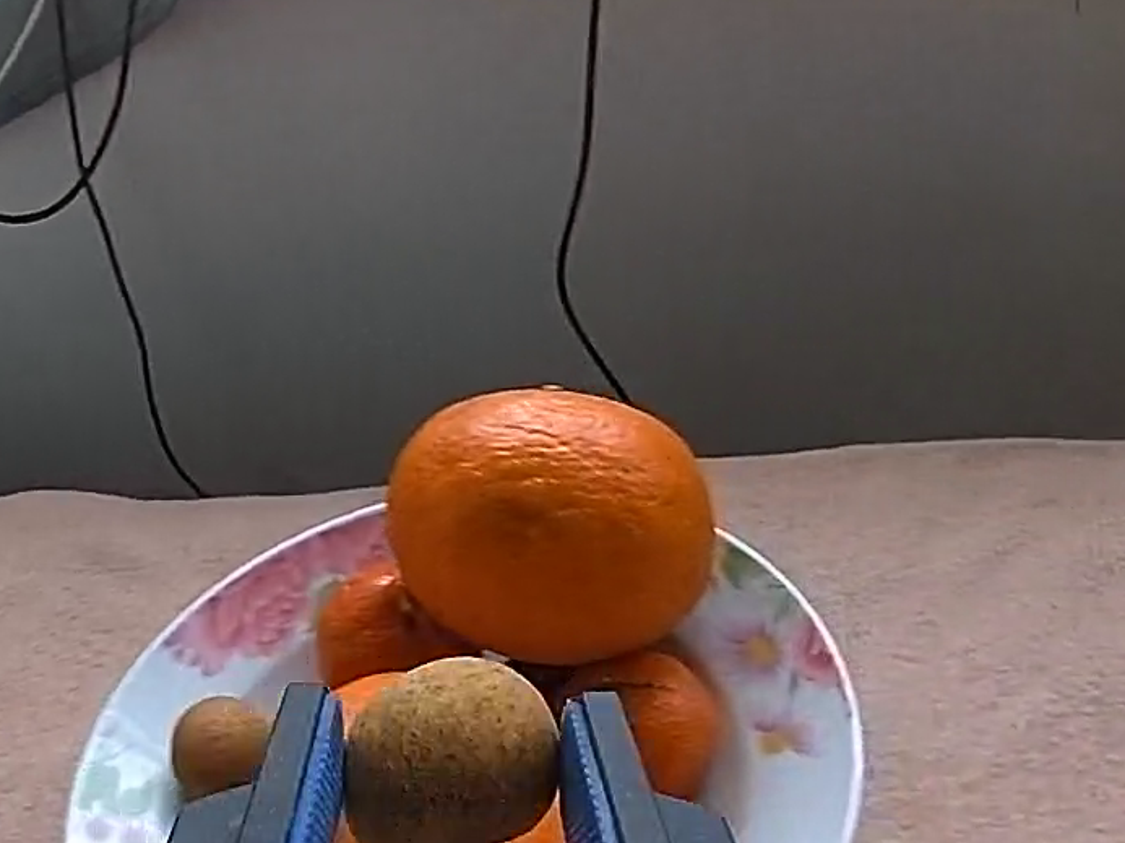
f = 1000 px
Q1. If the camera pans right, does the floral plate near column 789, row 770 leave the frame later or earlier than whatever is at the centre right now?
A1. later

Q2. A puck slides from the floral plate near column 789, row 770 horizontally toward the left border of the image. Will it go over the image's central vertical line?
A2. yes

